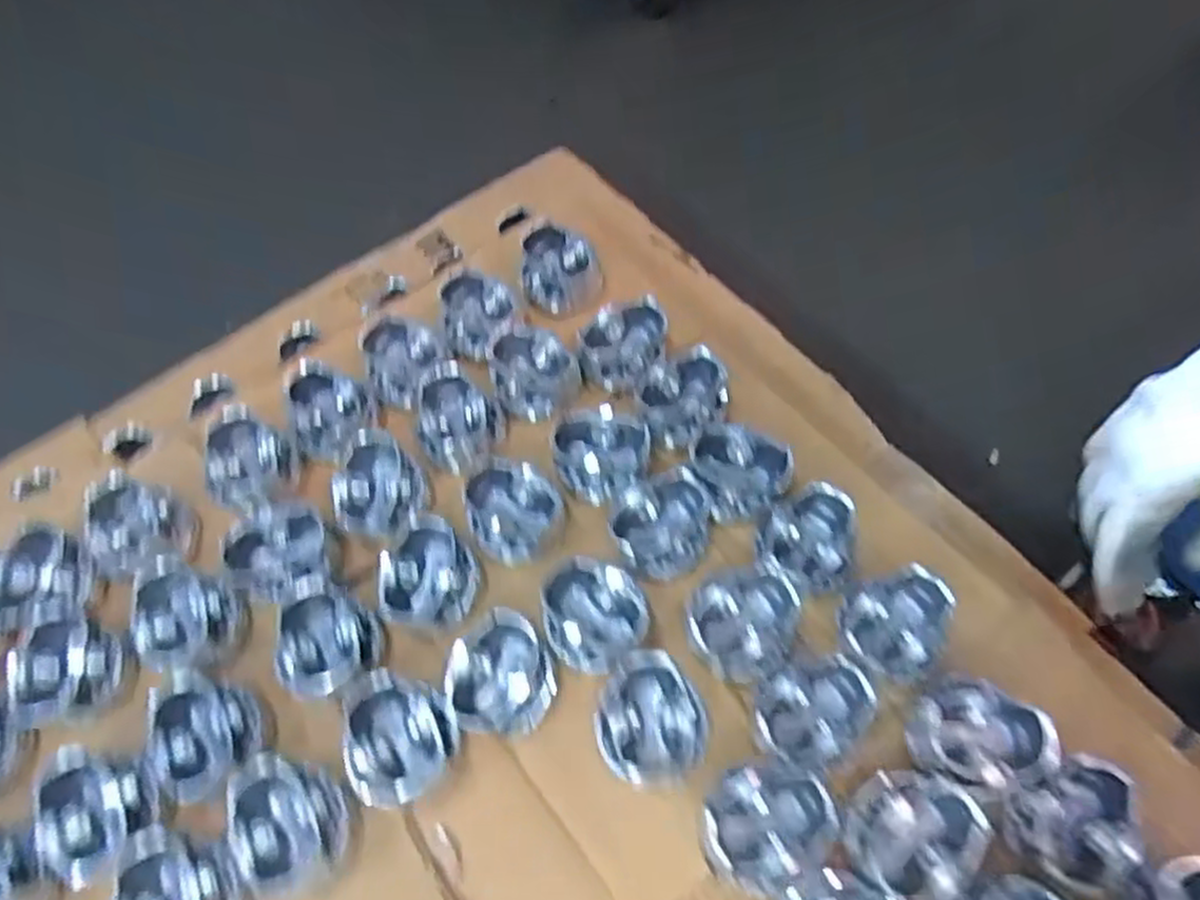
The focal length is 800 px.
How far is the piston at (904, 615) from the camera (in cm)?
53.4
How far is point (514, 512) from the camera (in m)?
0.573
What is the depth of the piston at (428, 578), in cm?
58.0
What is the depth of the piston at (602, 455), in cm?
62.0
